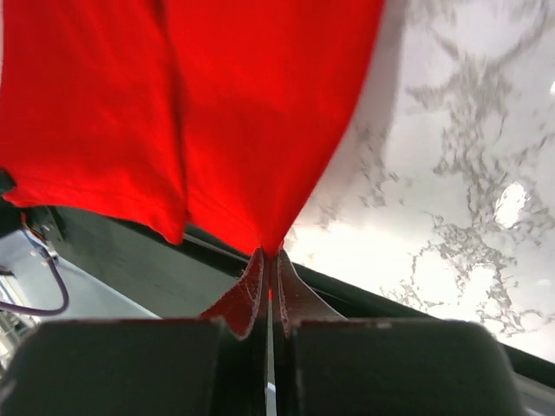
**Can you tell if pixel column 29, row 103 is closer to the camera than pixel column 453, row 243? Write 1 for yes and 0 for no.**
0

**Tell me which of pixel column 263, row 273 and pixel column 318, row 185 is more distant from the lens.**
Pixel column 318, row 185.

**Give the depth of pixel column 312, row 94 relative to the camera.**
0.145 metres.

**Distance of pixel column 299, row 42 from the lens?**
0.138 metres.

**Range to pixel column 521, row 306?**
0.149 metres.

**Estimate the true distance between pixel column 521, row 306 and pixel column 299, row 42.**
0.150 metres.

